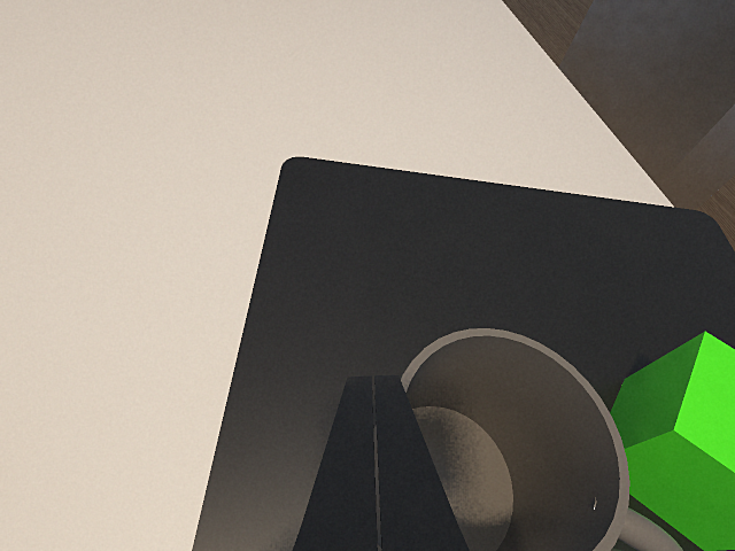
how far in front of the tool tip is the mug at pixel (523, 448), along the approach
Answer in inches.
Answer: 2.0 in ahead.
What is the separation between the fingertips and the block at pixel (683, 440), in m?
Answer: Looks like 0.131 m.
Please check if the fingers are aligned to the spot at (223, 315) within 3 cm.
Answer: no
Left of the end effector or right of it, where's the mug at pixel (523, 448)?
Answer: Right, that's it.
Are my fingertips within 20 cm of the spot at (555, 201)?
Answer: no
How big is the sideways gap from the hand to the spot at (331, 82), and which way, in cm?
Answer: Maybe 3.2 cm to the left.
